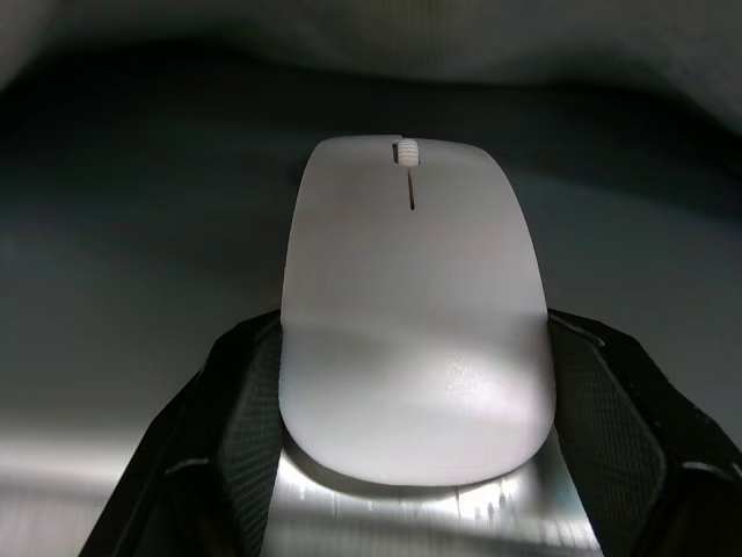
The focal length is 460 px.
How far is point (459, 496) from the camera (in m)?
0.09
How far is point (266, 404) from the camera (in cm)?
7.6
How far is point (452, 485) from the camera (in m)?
0.09
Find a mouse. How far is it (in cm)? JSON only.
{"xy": [415, 382], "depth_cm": 8.2}
